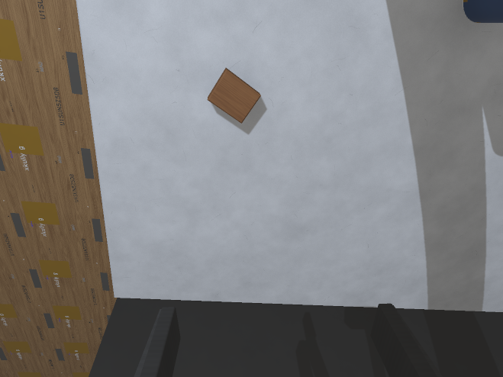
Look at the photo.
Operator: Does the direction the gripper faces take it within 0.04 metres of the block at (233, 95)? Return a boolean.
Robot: false
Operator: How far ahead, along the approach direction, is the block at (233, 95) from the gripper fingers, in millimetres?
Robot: 230 millimetres
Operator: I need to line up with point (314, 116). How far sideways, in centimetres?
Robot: right by 6.9 centimetres
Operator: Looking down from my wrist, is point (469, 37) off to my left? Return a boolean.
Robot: false
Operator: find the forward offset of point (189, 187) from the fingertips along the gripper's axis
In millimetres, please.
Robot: 255 millimetres
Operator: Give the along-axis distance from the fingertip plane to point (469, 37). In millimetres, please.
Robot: 260 millimetres
